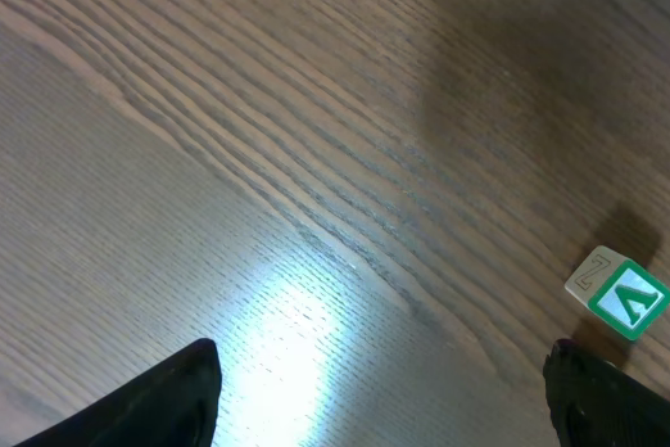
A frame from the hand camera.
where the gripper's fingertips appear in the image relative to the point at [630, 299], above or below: below
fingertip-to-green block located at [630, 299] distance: 16 cm
